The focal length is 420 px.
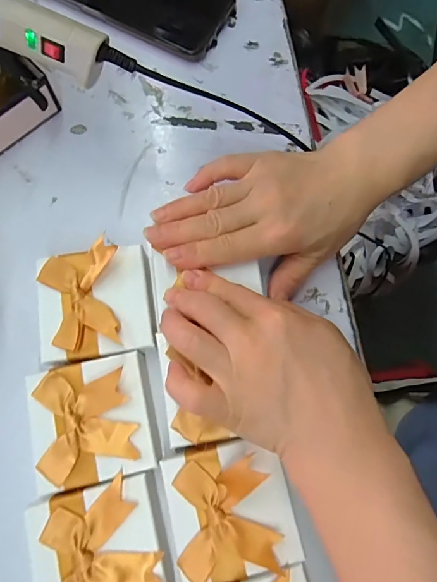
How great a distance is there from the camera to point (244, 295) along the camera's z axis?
24.6 centimetres

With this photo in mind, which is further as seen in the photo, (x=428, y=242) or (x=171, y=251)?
(x=428, y=242)

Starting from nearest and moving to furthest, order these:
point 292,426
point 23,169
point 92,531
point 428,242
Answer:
point 292,426 < point 92,531 < point 23,169 < point 428,242

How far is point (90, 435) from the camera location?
24.7 centimetres

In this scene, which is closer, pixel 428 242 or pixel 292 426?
pixel 292 426

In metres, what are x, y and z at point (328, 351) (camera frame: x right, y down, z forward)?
(0.057, 0.031, 0.220)

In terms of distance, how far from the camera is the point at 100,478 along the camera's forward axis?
9.65 inches

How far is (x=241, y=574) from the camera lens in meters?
0.234

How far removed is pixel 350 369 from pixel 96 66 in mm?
238

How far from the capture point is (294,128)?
1.110 ft

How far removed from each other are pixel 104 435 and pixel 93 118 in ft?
0.784

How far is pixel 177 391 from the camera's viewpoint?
21.9cm

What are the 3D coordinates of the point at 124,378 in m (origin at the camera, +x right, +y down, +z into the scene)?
(-0.057, 0.053, 0.258)

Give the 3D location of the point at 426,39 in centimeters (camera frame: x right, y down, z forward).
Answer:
(65.0, -78.7, 130.8)

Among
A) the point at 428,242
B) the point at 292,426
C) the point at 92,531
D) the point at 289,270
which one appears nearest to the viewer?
the point at 292,426

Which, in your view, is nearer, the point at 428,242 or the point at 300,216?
the point at 300,216

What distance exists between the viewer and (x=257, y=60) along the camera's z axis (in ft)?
1.159

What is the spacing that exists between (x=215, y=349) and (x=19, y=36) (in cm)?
22.6

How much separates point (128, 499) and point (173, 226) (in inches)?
6.48

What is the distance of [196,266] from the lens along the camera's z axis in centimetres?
27.1

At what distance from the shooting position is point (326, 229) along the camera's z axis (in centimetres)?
27.0

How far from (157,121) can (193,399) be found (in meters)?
0.227

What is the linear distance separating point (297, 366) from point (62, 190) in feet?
0.729
